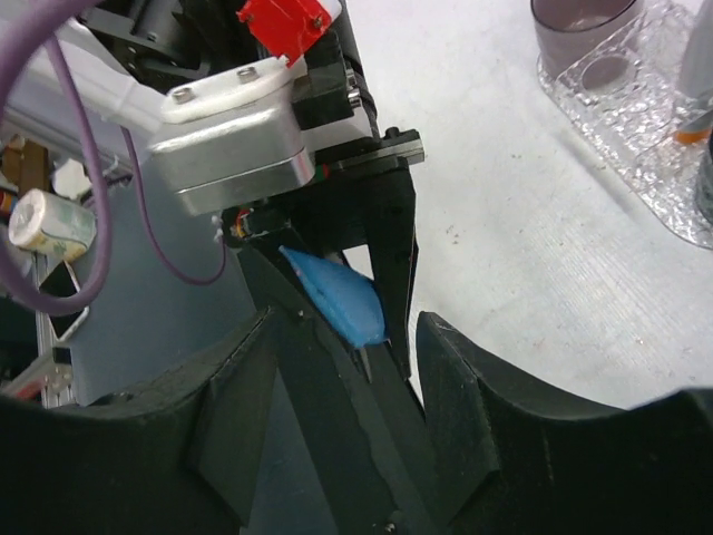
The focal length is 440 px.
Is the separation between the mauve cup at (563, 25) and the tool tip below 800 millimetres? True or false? true
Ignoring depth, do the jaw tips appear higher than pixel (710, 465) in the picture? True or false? true
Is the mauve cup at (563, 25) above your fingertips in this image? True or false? true
